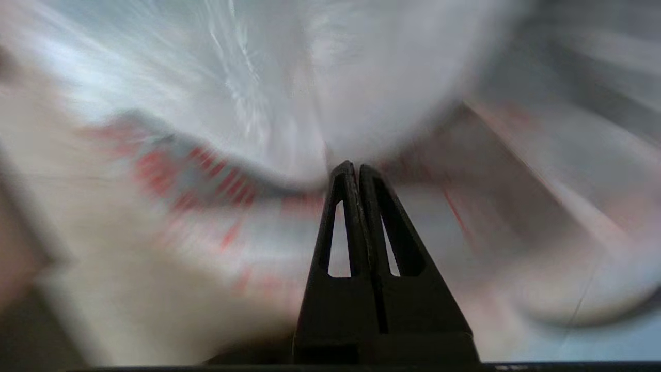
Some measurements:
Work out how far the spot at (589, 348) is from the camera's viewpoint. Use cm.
approximately 55.7 cm
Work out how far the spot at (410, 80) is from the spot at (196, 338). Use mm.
approximately 673 mm
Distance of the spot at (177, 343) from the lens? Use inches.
approximately 28.9 in
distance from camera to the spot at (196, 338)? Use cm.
approximately 71.5 cm
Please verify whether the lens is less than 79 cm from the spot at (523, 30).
yep
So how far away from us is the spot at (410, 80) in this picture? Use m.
approximately 0.381 m
